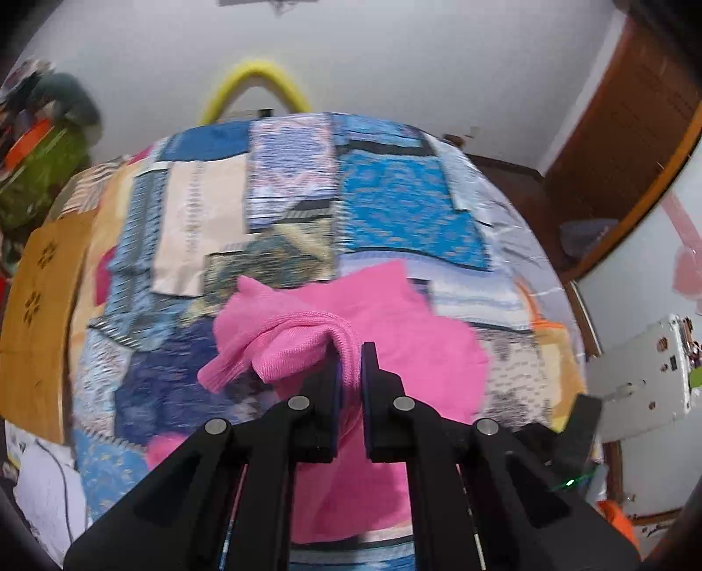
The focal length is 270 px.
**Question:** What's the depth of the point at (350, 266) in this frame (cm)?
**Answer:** 34.5 cm

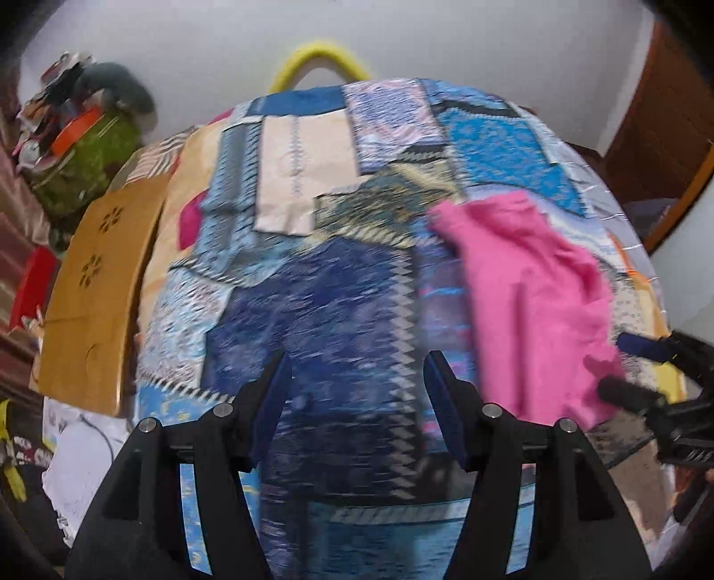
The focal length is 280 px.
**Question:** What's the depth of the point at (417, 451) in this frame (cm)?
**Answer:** 17.7 cm

